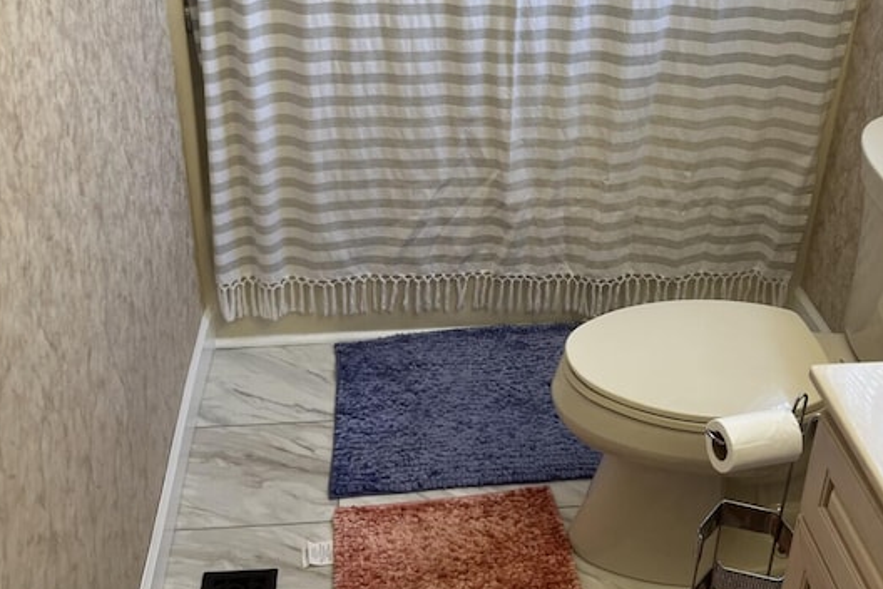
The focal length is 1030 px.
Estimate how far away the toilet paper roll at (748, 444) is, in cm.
152.1
